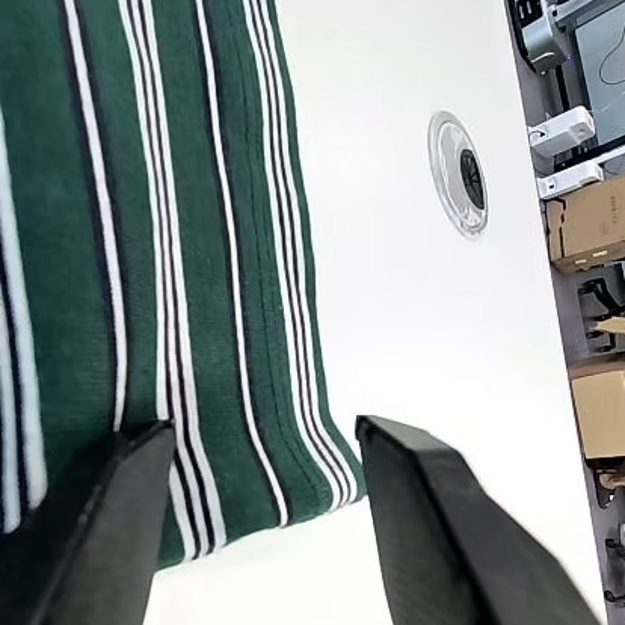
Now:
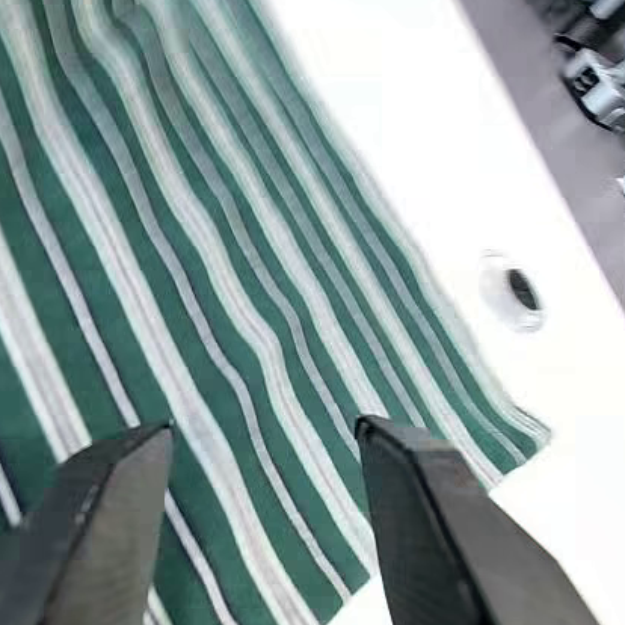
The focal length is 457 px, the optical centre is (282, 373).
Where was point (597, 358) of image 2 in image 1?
[495, 291]
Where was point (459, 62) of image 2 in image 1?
out of view
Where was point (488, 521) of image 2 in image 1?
on the gripper
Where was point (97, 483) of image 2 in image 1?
on the gripper
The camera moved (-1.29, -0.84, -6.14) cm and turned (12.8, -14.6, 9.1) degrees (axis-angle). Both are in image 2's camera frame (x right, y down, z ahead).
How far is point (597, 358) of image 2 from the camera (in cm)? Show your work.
Same point in image 1: (495, 291)
Lens distortion: small
Without the rotation = (495, 291) rotated by (-12.8, 14.6, -9.1) degrees = (641, 342)
Disparity in x = 641 − 597 = 44 px
Pixels from centre = 641 − 282 = 359 px
Depth = (focal length × move right − pixels from centre × move ahead) ÷ disparity = (457 × (-1.29) − 359 × (-6.14)) ÷ 44 = (-589.53 − (-2204.26)) ÷ 44 = 1614.73 ÷ 44 = 36.7 cm
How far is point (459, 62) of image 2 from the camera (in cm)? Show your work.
Same point in image 1: out of view, so can't triangulate
Estimated depth ≈ 42.7 cm
